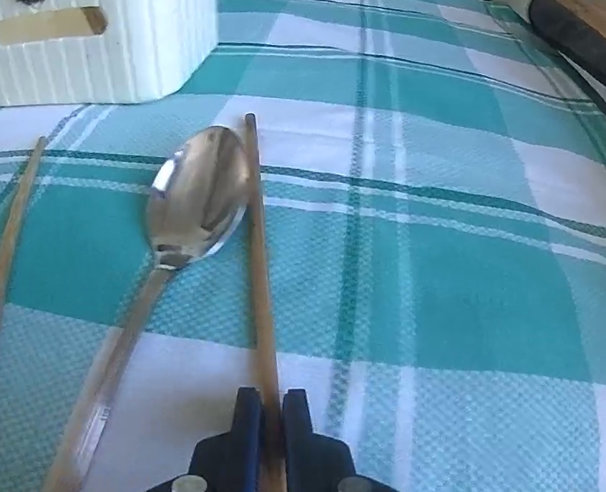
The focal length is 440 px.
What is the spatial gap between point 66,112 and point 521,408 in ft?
0.928

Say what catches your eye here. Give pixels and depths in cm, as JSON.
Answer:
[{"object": "cream utensil holder", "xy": [105, 11], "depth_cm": 20.1}]

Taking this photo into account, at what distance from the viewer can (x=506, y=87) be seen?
31.0 centimetres

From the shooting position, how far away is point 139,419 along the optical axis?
11.7cm

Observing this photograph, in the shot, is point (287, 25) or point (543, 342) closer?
point (543, 342)

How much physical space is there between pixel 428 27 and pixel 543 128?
20.0 cm

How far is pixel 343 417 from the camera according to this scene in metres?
0.124

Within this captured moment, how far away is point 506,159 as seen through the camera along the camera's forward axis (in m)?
0.232

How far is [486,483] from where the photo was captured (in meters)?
0.110

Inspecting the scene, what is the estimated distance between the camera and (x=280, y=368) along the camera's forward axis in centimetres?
13.4

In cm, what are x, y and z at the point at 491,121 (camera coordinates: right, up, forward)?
(12.4, 8.3, 26.3)

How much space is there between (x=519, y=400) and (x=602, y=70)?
0.320m

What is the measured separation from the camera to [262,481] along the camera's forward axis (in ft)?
0.353

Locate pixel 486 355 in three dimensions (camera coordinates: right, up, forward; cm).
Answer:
(6.5, -3.7, 14.2)

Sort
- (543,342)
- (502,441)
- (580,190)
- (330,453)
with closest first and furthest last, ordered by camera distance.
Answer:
(330,453) → (502,441) → (543,342) → (580,190)

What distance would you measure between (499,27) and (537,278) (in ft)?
1.384

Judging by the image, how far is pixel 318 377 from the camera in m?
0.133

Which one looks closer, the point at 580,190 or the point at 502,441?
the point at 502,441
